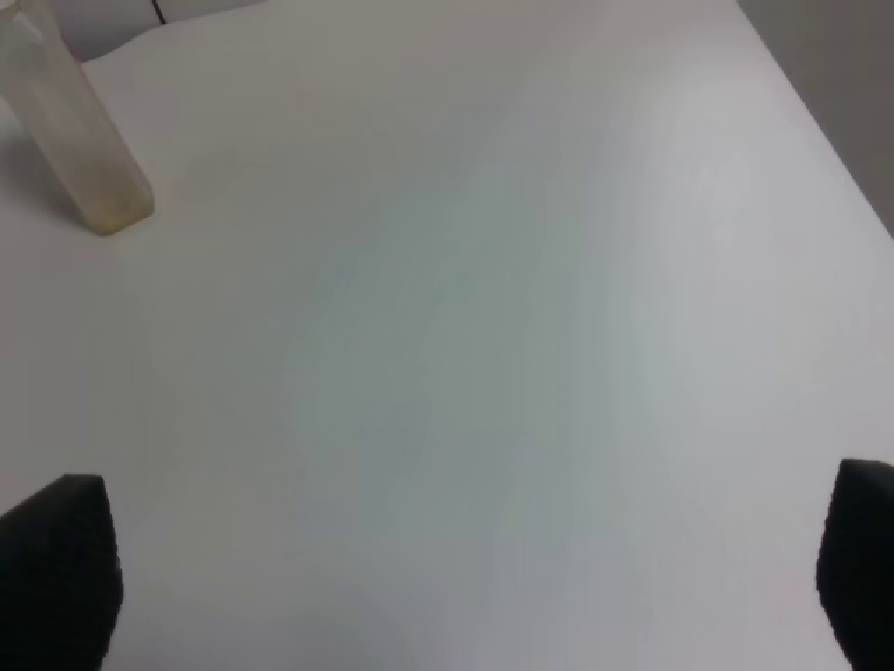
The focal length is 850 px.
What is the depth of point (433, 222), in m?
0.509
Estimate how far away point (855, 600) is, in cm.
11.5
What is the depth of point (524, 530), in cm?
38.0
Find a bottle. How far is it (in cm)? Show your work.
Pixel: (76, 139)
Opposite edges: (28, 134), (95, 96)
Size in pixels = sqrt((95 - 28)**2 + (134 - 96)**2) = 77 px
True size ~ 4.2 cm
Distance from the camera = focal length * true size / size in pixels = 850 * 4.2 / 77 = 46.4 cm
